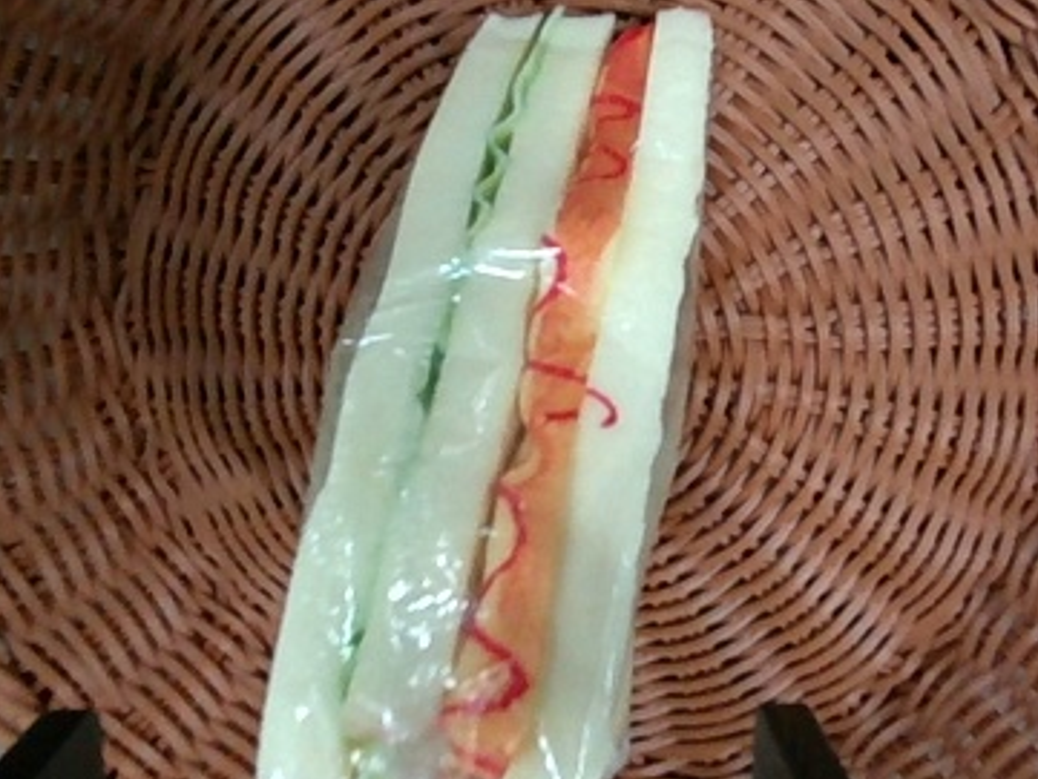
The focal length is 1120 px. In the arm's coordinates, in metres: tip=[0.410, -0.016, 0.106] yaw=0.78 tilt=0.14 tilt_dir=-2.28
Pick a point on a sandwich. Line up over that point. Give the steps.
Sandwich: pixel (495, 429)
Going straight down, the gripper lands at: (491, 710)
Gap right in the picture: about -0.002 m
Gap up in the picture: about 0.038 m
Picture right, in the arm's axes = (cos(yaw), sin(yaw)) = (cos(0.78), sin(0.78)) = (0.711, 0.703)
Picture up, in the arm's axes = (-sin(yaw), cos(yaw)) = (-0.703, 0.711)
Move = gap right * picture right + gap up * picture up = -0.002 * (0.711, 0.703) + 0.038 * (-0.703, 0.711) = (-0.028, 0.026) m
Goal = tip + move = (0.410, -0.016) + (-0.028, 0.026) = (0.382, 0.010) m
Distance to move = sqrt((-0.028)^2 + 0.026^2) = 0.038 m
Already lined up (within 0.02 m)? 0.038 >= 0.02, so no
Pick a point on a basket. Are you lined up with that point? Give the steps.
Basket: pixel (1025, 225)
Going straight down, the gripper lands at: (491, 710)
Gap right in the picture: about 0.095 m
Gap up in the picture: about 0.065 m
Picture right, in the arm's axes = (cos(yaw), sin(yaw)) = (cos(0.78), sin(0.78)) = (0.711, 0.703)
Picture up, in the arm's axes = (-sin(yaw), cos(yaw)) = (-0.703, 0.711)
Move = gap right * picture right + gap up * picture up = 0.095 * (0.711, 0.703) + 0.065 * (-0.703, 0.711) = (0.022, 0.113) m
Goal = tip + move = (0.410, -0.016) + (0.022, 0.113) = (0.432, 0.097) m
Distance to move = sqrt(0.022^2 + 0.113^2) = 0.115 m
Lined up (within 0.02 m)? 0.115 >= 0.02, so no
